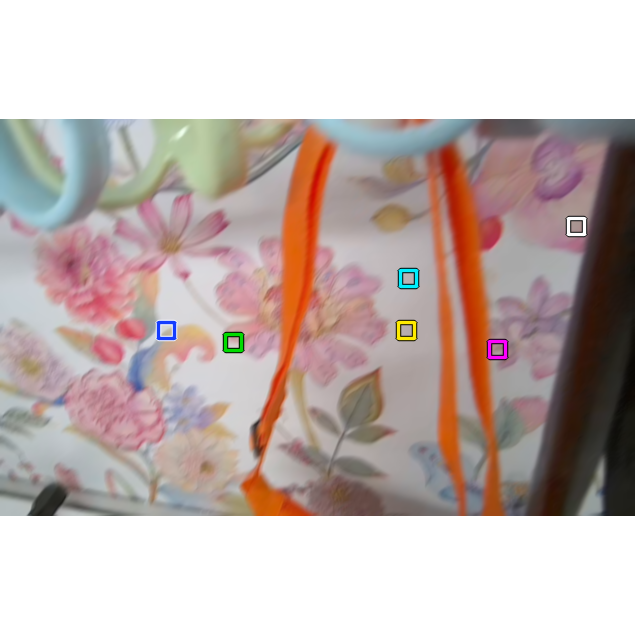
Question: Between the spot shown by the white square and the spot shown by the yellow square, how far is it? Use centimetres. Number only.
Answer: 12.6

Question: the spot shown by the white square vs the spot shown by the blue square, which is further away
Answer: spot shown by the blue square

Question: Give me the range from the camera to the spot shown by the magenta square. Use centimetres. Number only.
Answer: 35.0

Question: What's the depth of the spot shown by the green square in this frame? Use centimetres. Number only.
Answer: 39.7

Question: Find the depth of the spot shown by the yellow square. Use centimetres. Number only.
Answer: 35.5

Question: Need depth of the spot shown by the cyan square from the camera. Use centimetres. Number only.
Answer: 33.0

